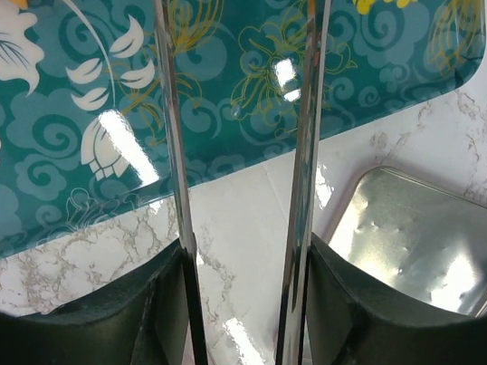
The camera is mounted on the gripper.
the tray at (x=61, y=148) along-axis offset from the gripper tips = 7.7 centimetres
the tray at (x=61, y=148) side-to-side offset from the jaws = 11.2 centimetres to the left
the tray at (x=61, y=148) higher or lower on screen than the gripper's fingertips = higher
